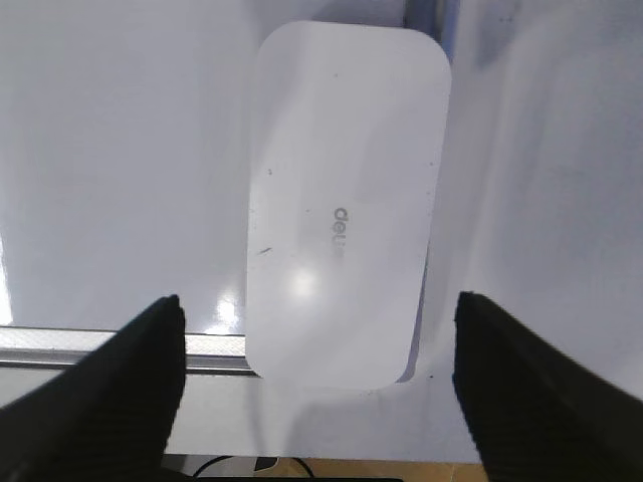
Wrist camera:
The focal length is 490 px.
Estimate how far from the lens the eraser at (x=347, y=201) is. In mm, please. 163 mm
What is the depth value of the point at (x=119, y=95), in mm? 185 mm
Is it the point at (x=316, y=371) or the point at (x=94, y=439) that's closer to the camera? the point at (x=94, y=439)
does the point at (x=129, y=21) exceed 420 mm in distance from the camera no
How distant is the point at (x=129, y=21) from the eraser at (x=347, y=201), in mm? 101 mm
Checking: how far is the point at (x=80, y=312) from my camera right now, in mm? 214 mm
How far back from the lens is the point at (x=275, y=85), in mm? 157 mm
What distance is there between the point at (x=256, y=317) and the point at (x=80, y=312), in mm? 87 mm
